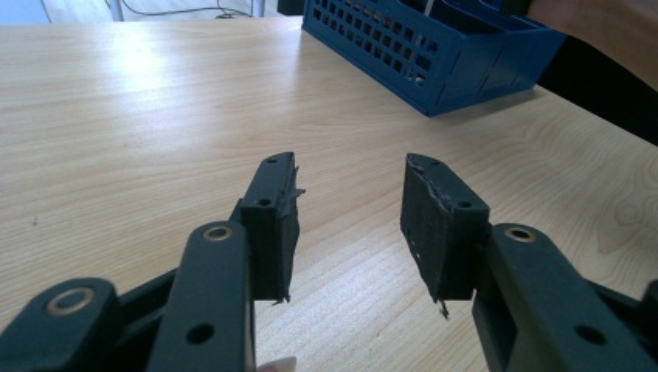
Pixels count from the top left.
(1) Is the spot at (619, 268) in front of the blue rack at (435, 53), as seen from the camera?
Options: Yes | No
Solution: Yes
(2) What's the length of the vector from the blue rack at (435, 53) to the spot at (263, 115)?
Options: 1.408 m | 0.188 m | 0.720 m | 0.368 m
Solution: 0.188 m
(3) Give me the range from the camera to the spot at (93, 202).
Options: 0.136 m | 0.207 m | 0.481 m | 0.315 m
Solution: 0.207 m
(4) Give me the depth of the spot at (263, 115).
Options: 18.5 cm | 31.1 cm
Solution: 31.1 cm
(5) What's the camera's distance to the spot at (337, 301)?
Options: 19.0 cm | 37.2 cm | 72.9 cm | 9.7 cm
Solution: 19.0 cm
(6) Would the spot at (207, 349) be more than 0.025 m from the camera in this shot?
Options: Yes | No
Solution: Yes
